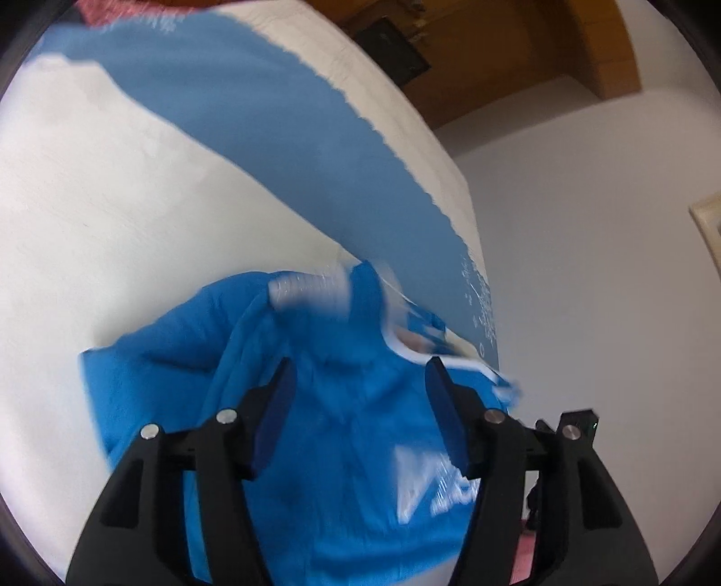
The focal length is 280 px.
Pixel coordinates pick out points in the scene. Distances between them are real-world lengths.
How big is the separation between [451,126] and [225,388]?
2.69 metres

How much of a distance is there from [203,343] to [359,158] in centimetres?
31.9

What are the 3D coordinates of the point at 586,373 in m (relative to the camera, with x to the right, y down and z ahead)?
(0.875, 0.296, 0.784)

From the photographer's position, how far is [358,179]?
1.102 ft

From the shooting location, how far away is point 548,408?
0.84 metres

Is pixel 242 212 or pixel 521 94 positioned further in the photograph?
pixel 521 94

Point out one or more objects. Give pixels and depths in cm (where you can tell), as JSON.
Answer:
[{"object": "wide blue band", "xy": [315, 149]}, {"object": "bed", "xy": [112, 203]}, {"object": "bright blue padded jacket", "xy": [342, 433]}, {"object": "grey studded cuff", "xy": [311, 293], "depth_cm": 18.0}, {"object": "white wall", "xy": [586, 248], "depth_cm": 96.6}]

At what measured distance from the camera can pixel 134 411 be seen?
8.8 centimetres

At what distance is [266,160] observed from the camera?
22.6cm

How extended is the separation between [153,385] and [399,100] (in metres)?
0.85

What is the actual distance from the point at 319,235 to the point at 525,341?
1110 millimetres

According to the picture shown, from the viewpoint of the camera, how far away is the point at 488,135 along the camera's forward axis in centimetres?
172.9

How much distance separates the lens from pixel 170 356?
0.378 feet

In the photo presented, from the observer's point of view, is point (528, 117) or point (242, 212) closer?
point (242, 212)

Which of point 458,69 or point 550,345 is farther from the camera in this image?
point 458,69

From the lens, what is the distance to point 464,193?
86.4cm

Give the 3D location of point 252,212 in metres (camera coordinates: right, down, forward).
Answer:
(-0.086, -0.068, 0.208)

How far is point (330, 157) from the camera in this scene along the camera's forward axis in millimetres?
303
